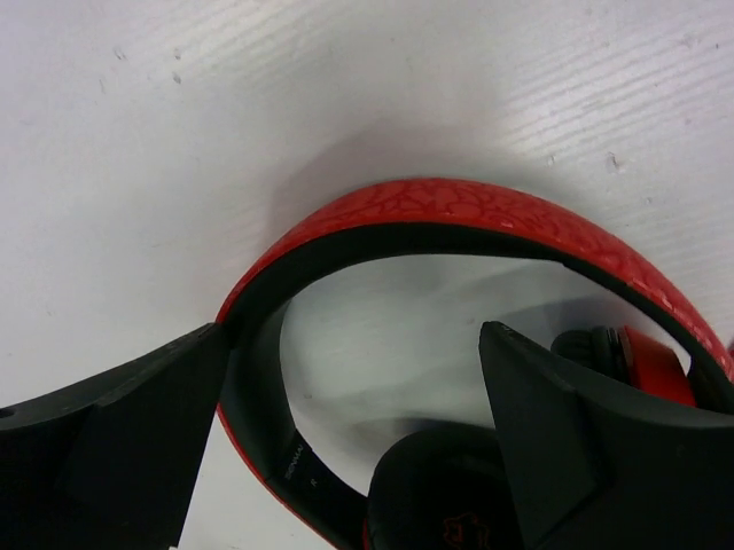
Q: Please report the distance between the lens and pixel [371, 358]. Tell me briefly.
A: That's 0.205 metres.
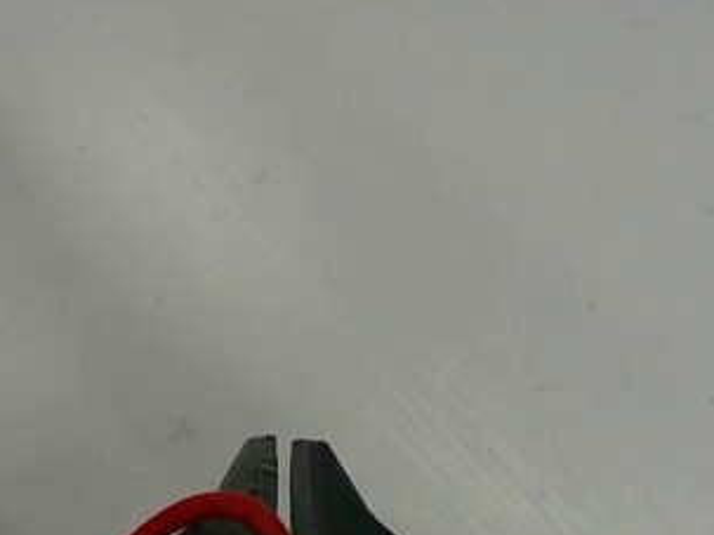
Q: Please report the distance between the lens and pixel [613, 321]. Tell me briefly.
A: That's 0.372 metres.
